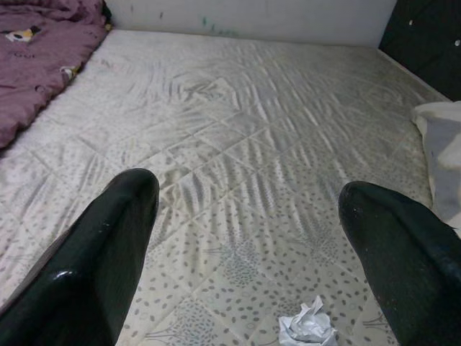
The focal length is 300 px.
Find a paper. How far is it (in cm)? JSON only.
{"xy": [310, 328], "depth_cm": 35.4}
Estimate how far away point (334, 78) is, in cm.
106.3
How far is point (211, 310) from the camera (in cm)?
40.3
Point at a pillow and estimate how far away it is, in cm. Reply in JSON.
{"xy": [437, 119], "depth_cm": 72.1}
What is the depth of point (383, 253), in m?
0.078
